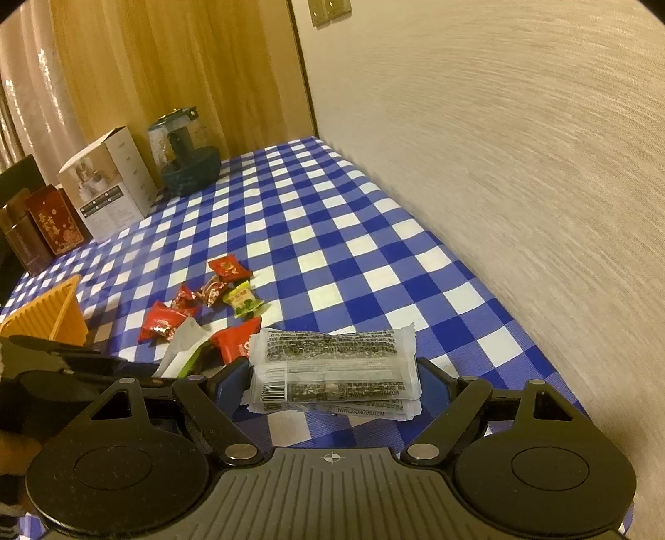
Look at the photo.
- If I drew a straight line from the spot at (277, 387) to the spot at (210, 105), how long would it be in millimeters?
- 643 mm.
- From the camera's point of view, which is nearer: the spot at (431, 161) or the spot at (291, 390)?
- The spot at (291, 390).
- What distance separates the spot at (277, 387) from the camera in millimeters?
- 121 mm.
